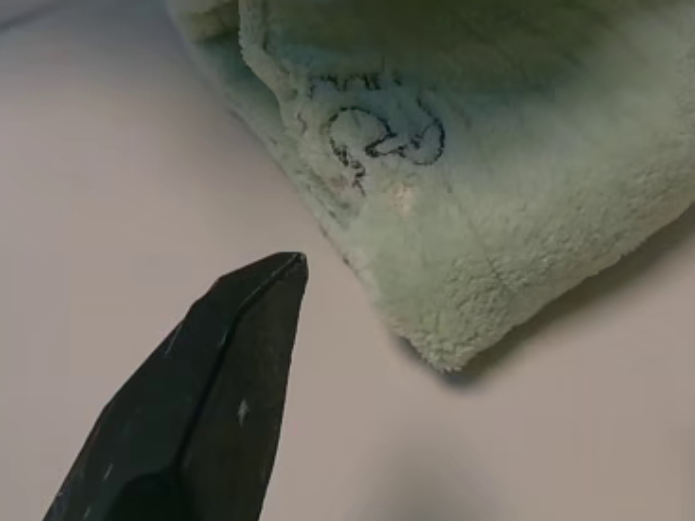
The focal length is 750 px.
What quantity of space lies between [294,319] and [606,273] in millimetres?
116

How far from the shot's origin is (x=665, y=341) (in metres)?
0.190

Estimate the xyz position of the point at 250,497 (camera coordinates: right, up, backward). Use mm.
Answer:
(-13, -32, -104)

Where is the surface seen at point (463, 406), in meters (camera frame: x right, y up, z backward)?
(0.029, -0.036, -0.186)

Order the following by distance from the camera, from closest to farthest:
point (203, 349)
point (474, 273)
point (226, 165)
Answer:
point (203, 349) < point (474, 273) < point (226, 165)

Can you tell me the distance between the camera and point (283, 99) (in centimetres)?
21.7

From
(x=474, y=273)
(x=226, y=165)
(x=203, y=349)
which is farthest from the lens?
(x=226, y=165)

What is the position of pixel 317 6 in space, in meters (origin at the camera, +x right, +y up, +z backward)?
(-0.009, 0.076, -0.220)

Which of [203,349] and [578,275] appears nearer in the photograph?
[203,349]

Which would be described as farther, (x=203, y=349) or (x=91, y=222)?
(x=91, y=222)

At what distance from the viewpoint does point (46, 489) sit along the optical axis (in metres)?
0.180

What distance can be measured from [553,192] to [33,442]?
5.54 inches

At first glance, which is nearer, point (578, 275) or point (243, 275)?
point (243, 275)

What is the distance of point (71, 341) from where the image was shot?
0.204 metres

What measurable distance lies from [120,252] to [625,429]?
0.146 m

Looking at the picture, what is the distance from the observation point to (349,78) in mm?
211

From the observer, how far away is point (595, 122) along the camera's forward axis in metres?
0.190

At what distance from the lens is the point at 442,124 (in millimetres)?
198

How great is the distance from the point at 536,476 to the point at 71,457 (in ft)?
0.360

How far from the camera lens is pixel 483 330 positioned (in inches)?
7.28

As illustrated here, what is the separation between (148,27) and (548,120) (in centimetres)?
16.7

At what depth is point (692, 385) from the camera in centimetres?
18.3

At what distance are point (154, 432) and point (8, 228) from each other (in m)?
0.167
